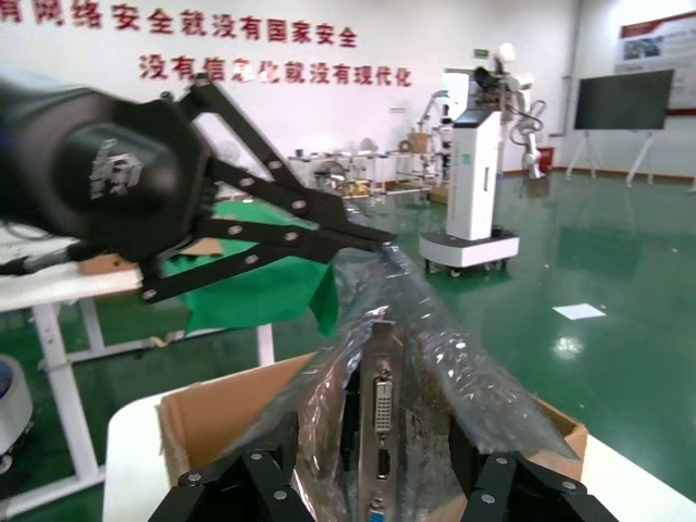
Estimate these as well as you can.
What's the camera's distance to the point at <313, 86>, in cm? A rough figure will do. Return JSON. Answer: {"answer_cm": 638}
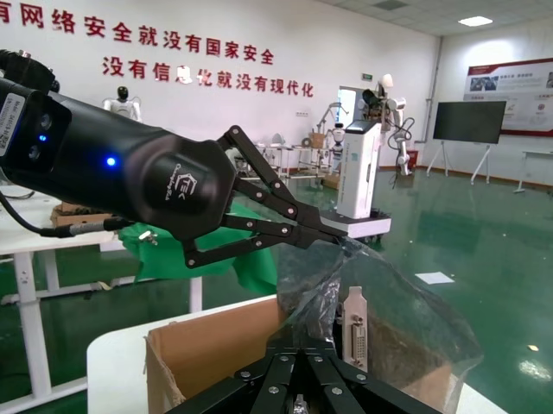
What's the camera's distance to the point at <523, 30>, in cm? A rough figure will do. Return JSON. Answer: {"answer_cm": 647}
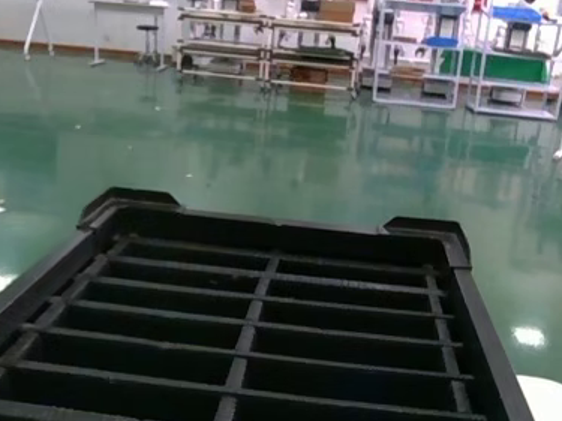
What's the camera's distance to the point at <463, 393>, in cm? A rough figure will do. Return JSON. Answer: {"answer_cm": 37}
